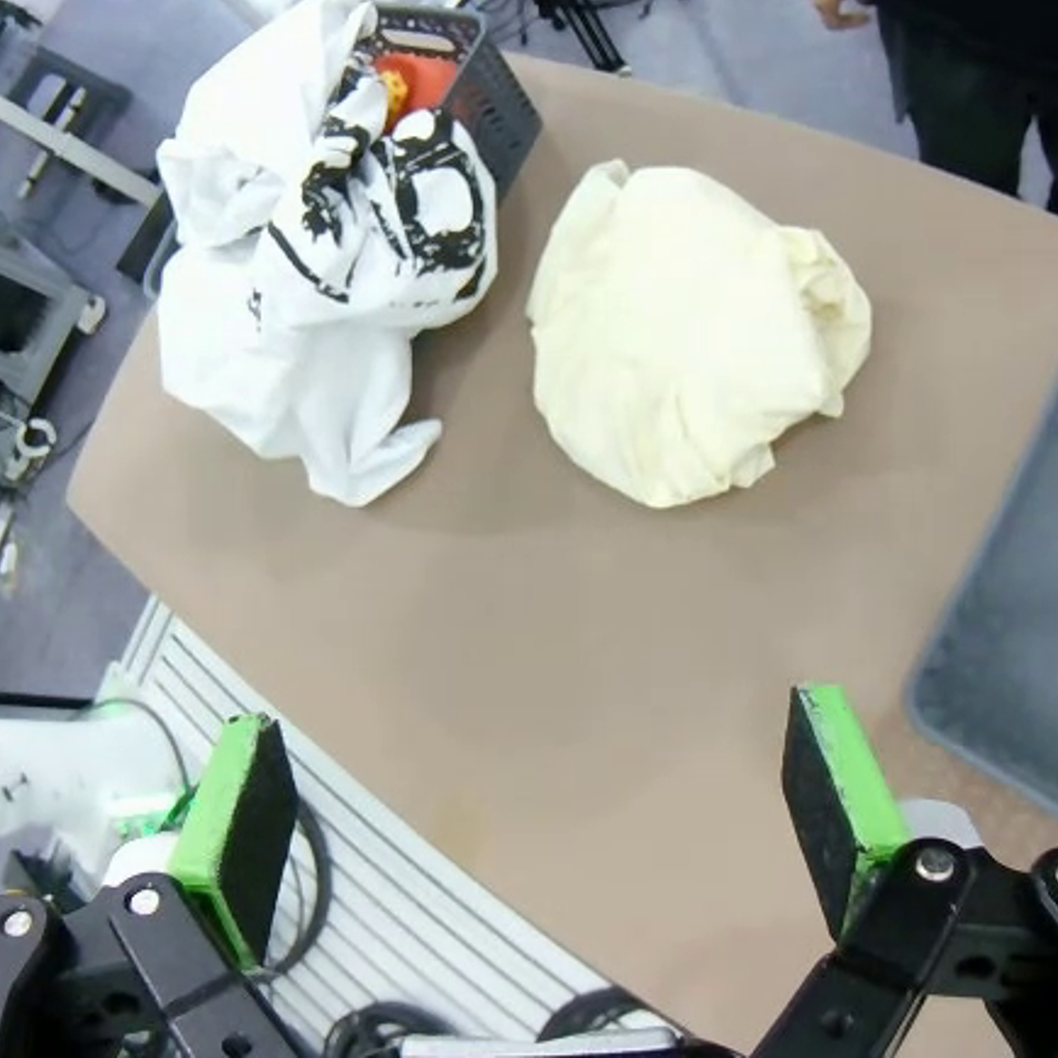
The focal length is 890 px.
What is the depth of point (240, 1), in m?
1.778
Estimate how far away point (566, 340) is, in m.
0.596
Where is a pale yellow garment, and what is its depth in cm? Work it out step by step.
Location: (695, 325)
Edges: (614, 486), (753, 209)
Size in the image = sqrt((753 - 614)^2 + (486 - 209)^2) = 310 px
Physical size: about 20.5 cm
Depth = focal length * physical size / size in the image = 890 * 20.5 / 310 = 58.9 cm
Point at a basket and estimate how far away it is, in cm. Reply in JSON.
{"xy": [488, 101], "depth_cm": 63.1}
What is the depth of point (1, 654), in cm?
217.5
